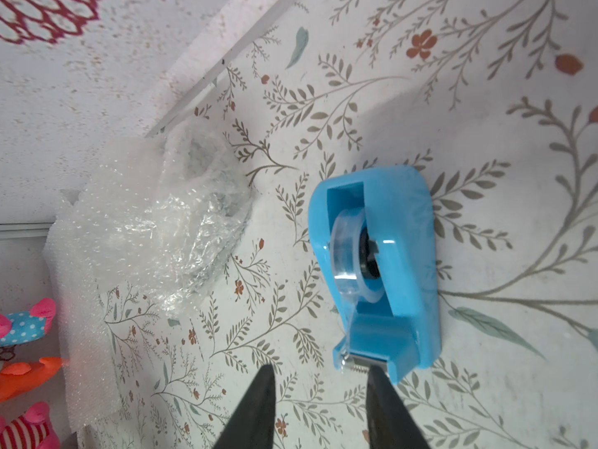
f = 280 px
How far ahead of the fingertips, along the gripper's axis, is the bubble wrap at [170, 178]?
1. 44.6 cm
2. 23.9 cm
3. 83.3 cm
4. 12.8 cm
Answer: 4.
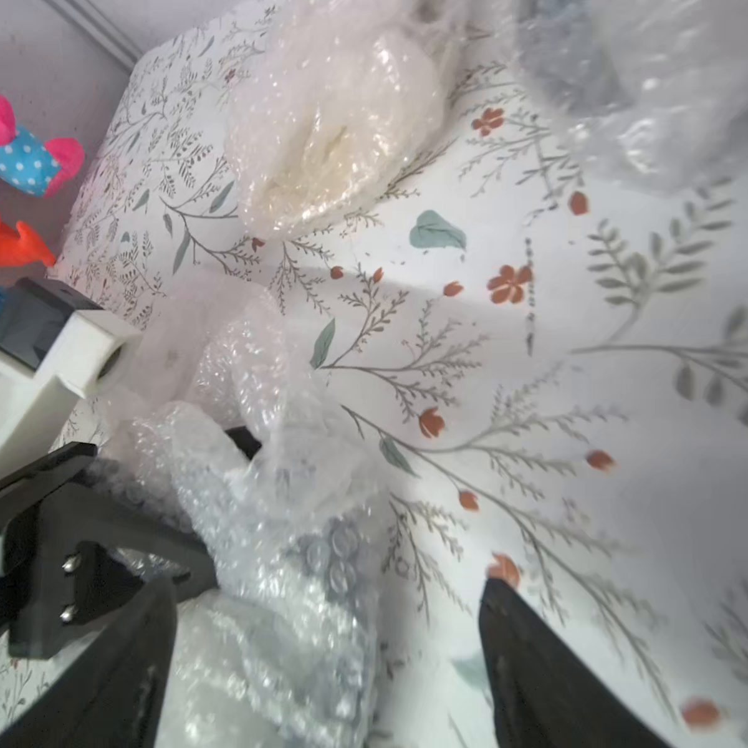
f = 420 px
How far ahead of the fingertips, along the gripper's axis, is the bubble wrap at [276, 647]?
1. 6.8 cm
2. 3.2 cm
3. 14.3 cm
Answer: 2.
